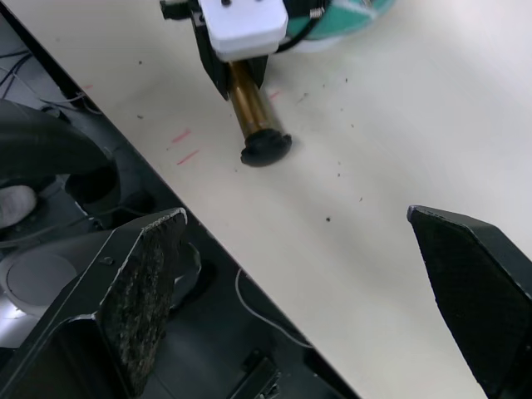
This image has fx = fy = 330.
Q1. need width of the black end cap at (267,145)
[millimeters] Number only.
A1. 37

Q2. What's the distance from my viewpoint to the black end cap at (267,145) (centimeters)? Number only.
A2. 26.0

